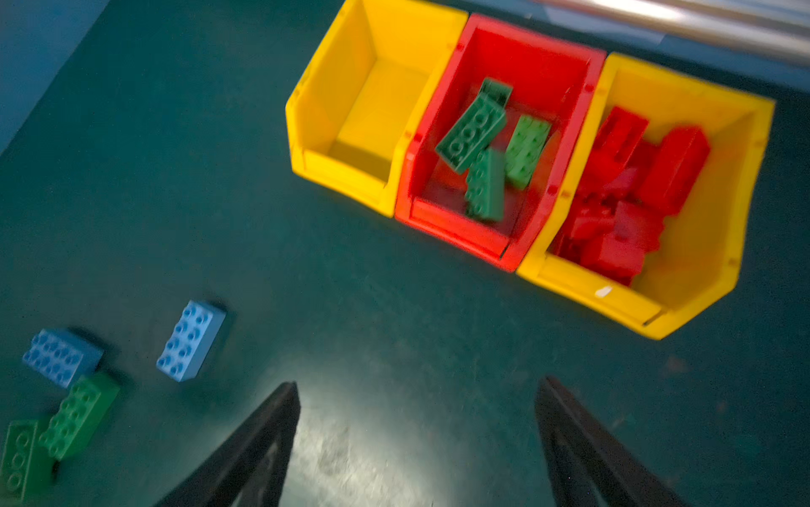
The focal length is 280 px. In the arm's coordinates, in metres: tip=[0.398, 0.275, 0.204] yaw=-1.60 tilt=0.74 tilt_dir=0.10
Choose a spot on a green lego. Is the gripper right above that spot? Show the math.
Green lego: pixel (527, 143)
Where the gripper would land: (426, 344)
Offset right in the image ≈ 0.104 m
Offset up in the image ≈ 0.176 m
Image right, in the arm's axes = (cos(yaw), sin(yaw)) = (cos(-1.60), sin(-1.60)) = (-0.029, -1.000)
Image up, in the arm's axes = (-sin(yaw), cos(yaw)) = (1.000, -0.029)
Move = offset right × image right + offset up × image up = 0.104 × (-0.029, -1.000) + 0.176 × (1.000, -0.029) = (0.173, -0.109) m
Goal = tip + move = (0.398, 0.275) + (0.173, -0.109) = (0.571, 0.166) m
Distance to move = √(0.173² + (-0.109)²) = 0.204 m
Lined up (within 0.02 m)? 0.204 ≥ 0.02, so no
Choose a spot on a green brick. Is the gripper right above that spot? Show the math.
Green brick: pixel (482, 120)
Where the gripper would land: (426, 344)
Offset right in the image ≈ 0.059 m
Offset up in the image ≈ 0.192 m
Image right, in the arm's axes = (cos(yaw), sin(yaw)) = (cos(-1.60), sin(-1.60)) = (-0.029, -1.000)
Image up, in the arm's axes = (-sin(yaw), cos(yaw)) = (1.000, -0.029)
Move = offset right × image right + offset up × image up = 0.059 × (-0.029, -1.000) + 0.192 × (1.000, -0.029) = (0.190, -0.065) m
Goal = tip + move = (0.398, 0.275) + (0.190, -0.065) = (0.588, 0.210) m
Distance to move = √(0.190² + (-0.065)²) = 0.201 m
Lined up (within 0.02 m)? 0.201 ≥ 0.02, so no
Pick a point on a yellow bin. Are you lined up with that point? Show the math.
Yellow bin: pixel (690, 273)
Where the gripper would land: (426, 344)
Offset right in the image ≈ 0.199 m
Offset up in the image ≈ 0.052 m
Image right, in the arm's axes = (cos(yaw), sin(yaw)) = (cos(-1.60), sin(-1.60)) = (-0.029, -1.000)
Image up, in the arm's axes = (-sin(yaw), cos(yaw)) = (1.000, -0.029)
Move = offset right × image right + offset up × image up = 0.199 × (-0.029, -1.000) + 0.052 × (1.000, -0.029) = (0.046, -0.201) m
Goal = tip + move = (0.398, 0.275) + (0.046, -0.201) = (0.444, 0.074) m
Distance to move = √(0.046² + (-0.201)²) = 0.206 m
Lined up (within 0.02 m)? 0.206 ≥ 0.02, so no
